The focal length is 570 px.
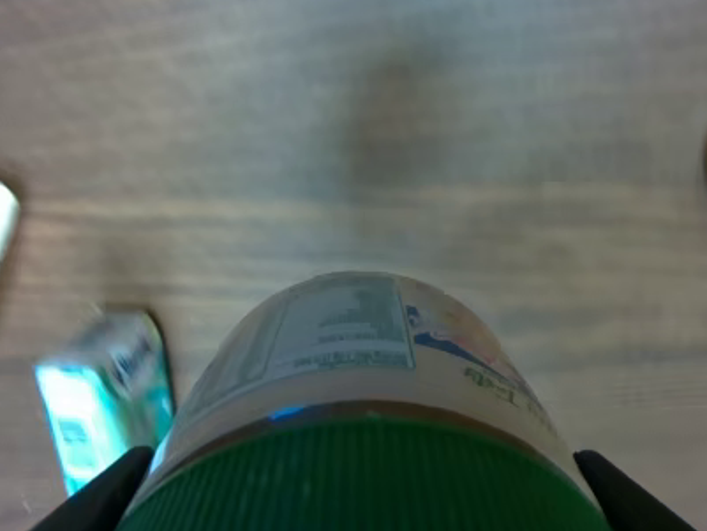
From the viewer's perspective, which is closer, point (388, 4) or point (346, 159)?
point (388, 4)

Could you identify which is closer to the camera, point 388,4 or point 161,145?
point 388,4

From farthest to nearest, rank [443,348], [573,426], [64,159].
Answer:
[573,426], [64,159], [443,348]

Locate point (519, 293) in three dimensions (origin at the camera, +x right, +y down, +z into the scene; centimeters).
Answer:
(7.2, 1.2, 24.4)

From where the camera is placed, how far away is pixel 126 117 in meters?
0.23

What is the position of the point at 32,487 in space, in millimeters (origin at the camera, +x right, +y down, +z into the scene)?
(-165, 114, 299)

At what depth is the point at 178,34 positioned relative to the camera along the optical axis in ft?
0.71

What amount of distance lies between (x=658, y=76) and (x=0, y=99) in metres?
0.25

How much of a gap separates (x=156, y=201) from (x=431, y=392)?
0.20m

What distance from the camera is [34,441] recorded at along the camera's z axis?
0.948ft

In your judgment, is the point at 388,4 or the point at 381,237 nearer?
the point at 388,4

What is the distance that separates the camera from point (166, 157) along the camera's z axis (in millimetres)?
233

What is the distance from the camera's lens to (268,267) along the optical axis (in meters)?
0.25

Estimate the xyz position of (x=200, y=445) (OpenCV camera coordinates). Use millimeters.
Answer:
(-19, 22, 70)

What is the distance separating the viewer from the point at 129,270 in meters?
0.25

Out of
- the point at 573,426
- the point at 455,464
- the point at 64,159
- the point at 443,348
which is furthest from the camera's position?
the point at 573,426

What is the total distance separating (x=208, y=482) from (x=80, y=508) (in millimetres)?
19

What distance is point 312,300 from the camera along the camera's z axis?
3.99 inches

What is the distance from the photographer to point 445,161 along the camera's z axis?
0.23 m

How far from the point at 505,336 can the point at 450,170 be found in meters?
0.08

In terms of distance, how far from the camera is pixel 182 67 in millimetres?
221

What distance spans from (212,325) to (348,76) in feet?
0.40

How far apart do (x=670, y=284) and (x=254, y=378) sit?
21.7 cm
